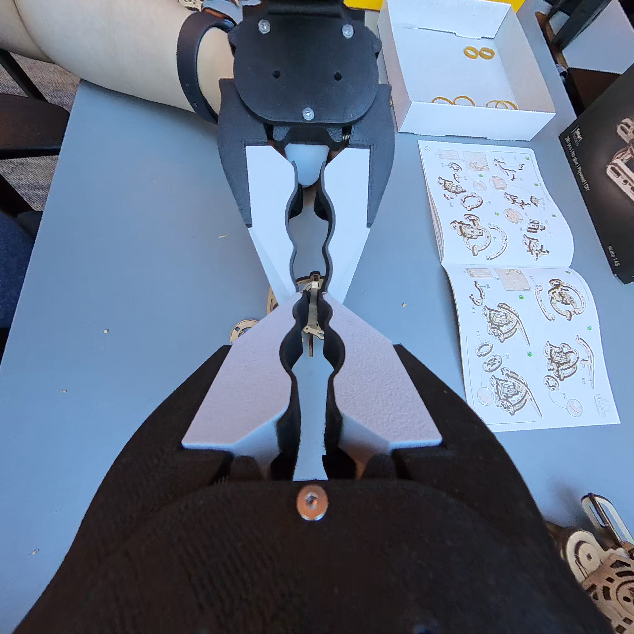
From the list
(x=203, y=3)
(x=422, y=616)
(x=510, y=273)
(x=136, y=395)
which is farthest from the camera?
(x=203, y=3)

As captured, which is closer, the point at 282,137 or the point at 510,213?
the point at 282,137

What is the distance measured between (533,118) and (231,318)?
38.2 cm

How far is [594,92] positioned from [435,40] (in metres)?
0.228

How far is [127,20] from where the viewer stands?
0.687 feet

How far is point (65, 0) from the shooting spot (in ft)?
0.678

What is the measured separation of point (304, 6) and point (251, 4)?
32.8 centimetres

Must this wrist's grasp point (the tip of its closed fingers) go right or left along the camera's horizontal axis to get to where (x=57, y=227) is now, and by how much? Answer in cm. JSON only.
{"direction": "left", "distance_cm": 21.3}

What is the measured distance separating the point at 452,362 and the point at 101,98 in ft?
1.367

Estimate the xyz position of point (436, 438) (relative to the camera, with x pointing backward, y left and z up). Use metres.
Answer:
(-0.065, -0.029, -0.030)

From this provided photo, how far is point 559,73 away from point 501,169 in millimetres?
222

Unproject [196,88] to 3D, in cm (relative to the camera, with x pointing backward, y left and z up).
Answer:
(-21.8, 9.9, 18.7)

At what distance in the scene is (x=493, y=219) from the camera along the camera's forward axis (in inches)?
10.54

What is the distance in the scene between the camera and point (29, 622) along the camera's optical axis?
0.041m

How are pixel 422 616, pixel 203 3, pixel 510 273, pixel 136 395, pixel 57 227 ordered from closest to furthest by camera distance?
pixel 422 616 → pixel 136 395 → pixel 57 227 → pixel 510 273 → pixel 203 3

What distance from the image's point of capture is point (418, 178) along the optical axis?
0.283 metres

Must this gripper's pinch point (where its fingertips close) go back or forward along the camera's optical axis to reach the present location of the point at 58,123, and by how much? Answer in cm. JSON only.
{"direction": "forward", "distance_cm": 18.1}

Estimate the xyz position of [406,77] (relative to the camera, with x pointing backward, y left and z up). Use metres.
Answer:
(-0.323, -0.108, 0.291)

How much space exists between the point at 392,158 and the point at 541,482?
0.869 feet

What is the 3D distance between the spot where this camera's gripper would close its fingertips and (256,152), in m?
0.080

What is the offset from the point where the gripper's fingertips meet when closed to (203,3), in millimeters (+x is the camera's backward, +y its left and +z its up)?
(-162, 133, 358)

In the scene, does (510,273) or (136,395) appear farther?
(510,273)

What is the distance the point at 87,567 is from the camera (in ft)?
0.149

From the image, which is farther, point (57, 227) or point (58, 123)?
point (58, 123)

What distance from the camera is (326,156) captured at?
0.167 m

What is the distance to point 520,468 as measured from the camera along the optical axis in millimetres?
212

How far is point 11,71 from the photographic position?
561 mm
